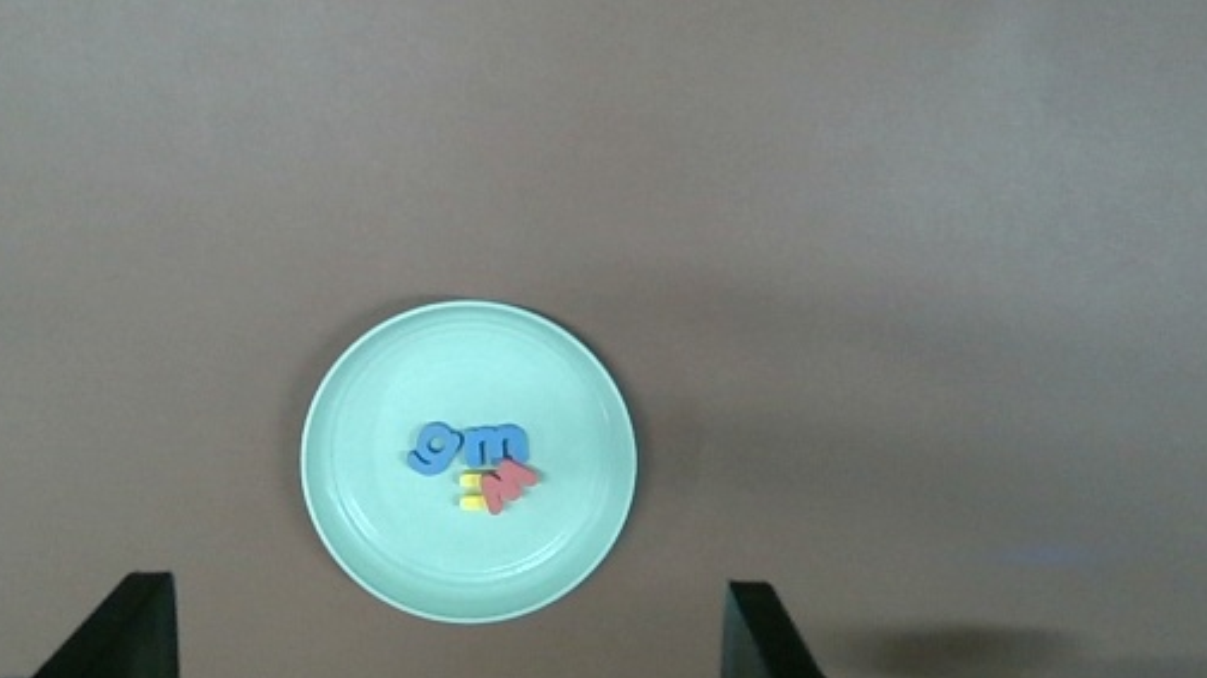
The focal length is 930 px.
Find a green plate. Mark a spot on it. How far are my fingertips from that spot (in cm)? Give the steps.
Where the fingertips would meet: at (452, 627), depth ≈ 16.4 cm
Green plate: at (458, 362), depth ≈ 56.6 cm
Forward = object depth − fingertip depth = 56.6 − 16.4 = 40.2 cm
Right of the fingertips ≈ -2.1 cm
Down from the fingertips ≈ -1.0 cm
Distance = √(forward² + right² + down²) = √(40.2² + (-2.1)² + (-1.0)²) = 40.3 cm
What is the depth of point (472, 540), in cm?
57.9
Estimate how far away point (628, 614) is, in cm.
59.2
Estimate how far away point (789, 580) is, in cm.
59.1
